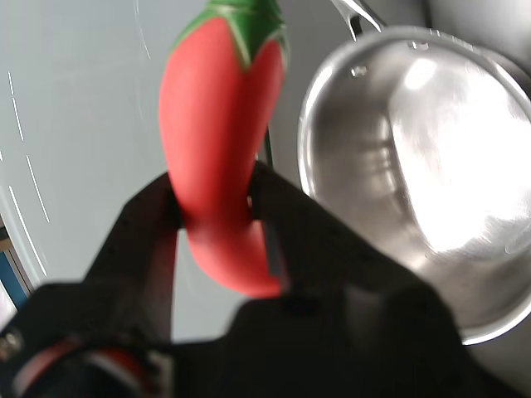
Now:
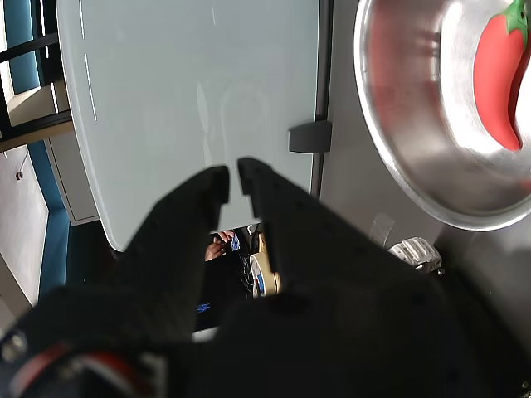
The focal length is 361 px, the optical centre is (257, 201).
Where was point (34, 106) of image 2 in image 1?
out of view
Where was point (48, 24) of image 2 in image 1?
out of view
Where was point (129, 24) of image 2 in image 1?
[60, 170]
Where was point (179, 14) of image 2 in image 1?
[109, 149]
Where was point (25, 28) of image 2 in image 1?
out of view
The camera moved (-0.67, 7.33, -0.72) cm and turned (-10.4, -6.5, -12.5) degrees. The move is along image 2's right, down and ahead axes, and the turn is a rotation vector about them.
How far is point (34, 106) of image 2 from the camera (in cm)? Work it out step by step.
Match in image 1: out of view, so can't triangulate
Estimated depth: about 254.8 cm
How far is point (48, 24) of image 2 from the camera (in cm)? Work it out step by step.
Match in image 1: out of view, so can't triangulate
Estimated depth: about 220.8 cm
